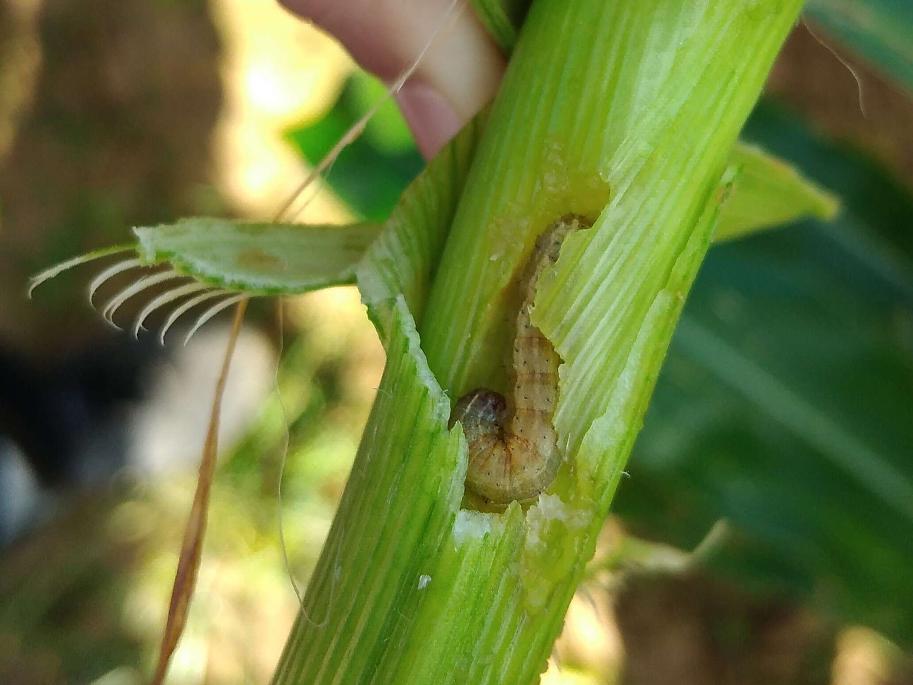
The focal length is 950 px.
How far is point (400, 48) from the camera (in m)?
0.10
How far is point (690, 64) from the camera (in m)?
0.07
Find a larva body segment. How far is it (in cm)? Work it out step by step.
Location: (531, 403)
Edge pixels: (497, 501), (559, 219)
Span in pixels = sqrt((559 - 497)^2 + (501 - 219)^2) = 289 px
Physical span: about 2.2 cm
Depth = focal length * physical span / span in pixels = 950 * 2.2 / 289 = 7.2 cm
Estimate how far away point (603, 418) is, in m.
0.07
